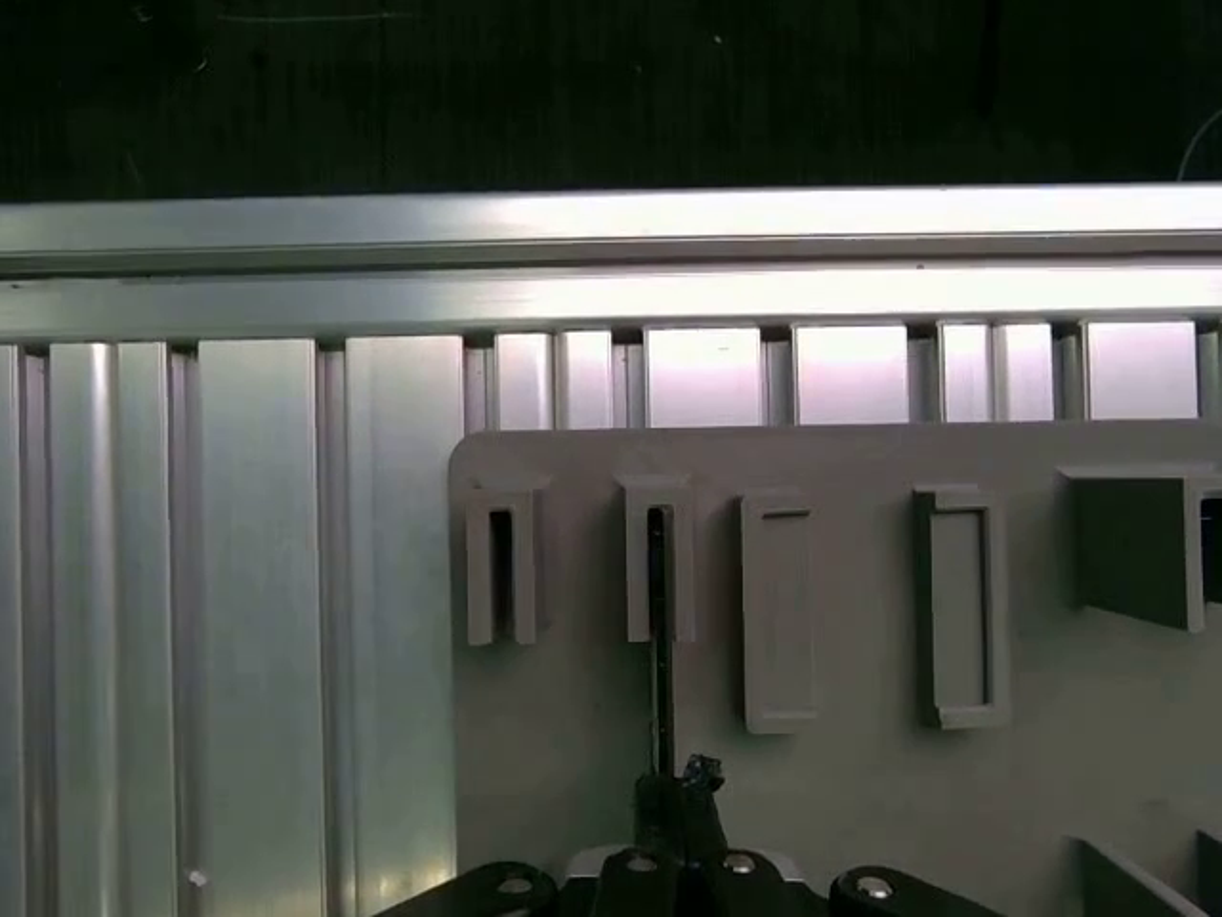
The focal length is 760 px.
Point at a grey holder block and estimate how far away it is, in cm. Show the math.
Position in the image: (961, 526)
Endpoints: (958, 485), (966, 728)
Size in the image = √((966 - 958)² + (728 - 485)²) = 243 px
True size ≈ 6.0 cm
Depth = focal length · true size / size in the image = 760 · 6.0 / 243 = 18.8 cm
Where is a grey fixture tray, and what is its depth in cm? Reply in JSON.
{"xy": [961, 612], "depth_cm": 18.7}
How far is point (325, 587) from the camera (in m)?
0.199
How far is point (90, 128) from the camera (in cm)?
100.5
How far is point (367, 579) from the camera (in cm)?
19.8
